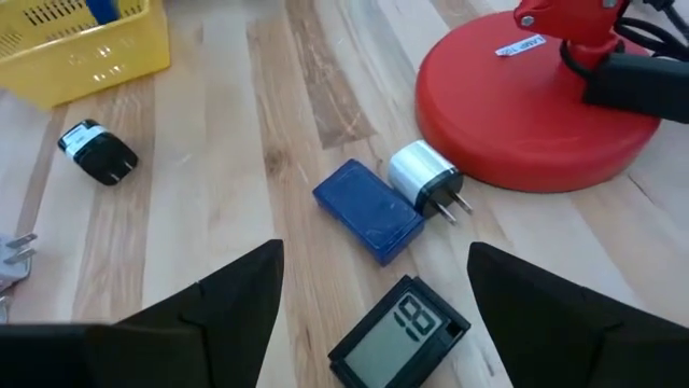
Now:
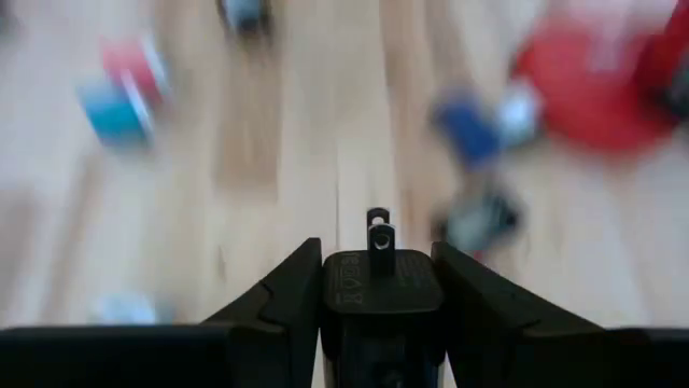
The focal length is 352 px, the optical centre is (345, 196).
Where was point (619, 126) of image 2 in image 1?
[567, 120]
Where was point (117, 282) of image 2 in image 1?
out of view
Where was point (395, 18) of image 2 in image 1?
[271, 89]
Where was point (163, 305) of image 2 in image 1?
out of view
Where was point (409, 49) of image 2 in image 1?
[289, 117]
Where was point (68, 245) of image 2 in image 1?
out of view
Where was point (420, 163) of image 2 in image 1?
[312, 259]
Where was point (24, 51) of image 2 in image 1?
out of view
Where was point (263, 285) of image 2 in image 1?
on the gripper
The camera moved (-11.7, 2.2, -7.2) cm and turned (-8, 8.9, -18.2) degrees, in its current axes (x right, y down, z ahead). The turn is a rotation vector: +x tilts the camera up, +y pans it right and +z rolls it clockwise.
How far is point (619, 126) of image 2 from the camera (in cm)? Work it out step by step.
Same point in image 1: (567, 120)
Lens distortion: small
Without the rotation = (567, 120) rotated by (8, -8.9, 18.2) degrees = (521, 138)
Parallax in x = 521 - 619 = -98 px
Pixels from centre = 521 - 345 = 176 px
Depth = (focal length · move right - pixels from centre · move ahead) / parallax = (352 · (-11.7) - 176 · (-7.2)) / (-98) = (-4118.4 - (-1267.2)) / (-98) = -2851.2 / (-98) = 29.1 cm
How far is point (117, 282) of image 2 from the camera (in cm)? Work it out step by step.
Same point in image 1: out of view, so can't triangulate
Depth ≈ 21.4 cm
